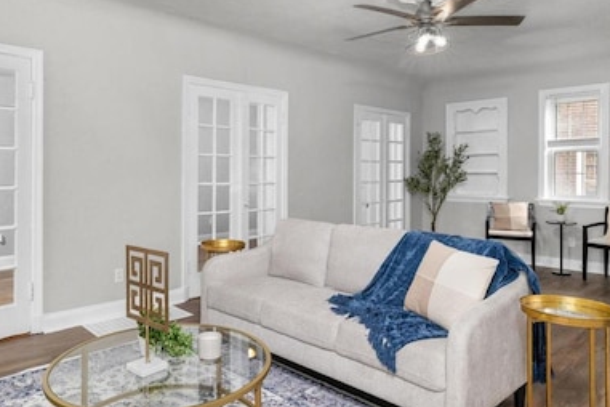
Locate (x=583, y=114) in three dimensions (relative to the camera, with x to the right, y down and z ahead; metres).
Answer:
(3.58, -1.17, 6.36)

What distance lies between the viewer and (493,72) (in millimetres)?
6833

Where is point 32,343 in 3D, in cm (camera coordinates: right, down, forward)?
(-197, 101, 340)

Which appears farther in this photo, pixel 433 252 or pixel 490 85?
pixel 490 85

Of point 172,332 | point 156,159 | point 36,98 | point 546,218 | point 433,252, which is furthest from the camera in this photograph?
point 546,218

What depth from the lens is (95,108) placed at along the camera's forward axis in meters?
3.82

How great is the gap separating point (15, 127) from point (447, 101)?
237 inches

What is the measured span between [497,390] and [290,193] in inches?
139

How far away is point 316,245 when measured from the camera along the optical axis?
11.4ft

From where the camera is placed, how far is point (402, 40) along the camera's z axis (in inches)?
210

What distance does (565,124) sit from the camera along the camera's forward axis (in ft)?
21.3

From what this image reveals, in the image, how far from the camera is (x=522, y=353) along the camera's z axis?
260 centimetres

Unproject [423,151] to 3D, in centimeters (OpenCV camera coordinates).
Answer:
(185, -84, 764)

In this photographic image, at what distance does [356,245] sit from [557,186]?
4.52 m

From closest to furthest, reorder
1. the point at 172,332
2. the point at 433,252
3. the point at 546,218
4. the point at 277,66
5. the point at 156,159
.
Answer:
the point at 172,332 < the point at 433,252 < the point at 156,159 < the point at 277,66 < the point at 546,218

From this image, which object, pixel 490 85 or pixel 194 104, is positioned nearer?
pixel 194 104

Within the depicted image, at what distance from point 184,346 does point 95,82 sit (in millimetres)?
2617

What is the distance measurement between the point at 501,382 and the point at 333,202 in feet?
12.7

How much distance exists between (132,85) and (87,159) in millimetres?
762

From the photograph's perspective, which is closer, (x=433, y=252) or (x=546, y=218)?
(x=433, y=252)

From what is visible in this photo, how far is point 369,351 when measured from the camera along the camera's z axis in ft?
8.00

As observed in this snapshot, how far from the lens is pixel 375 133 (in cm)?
677

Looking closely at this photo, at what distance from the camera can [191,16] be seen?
430cm
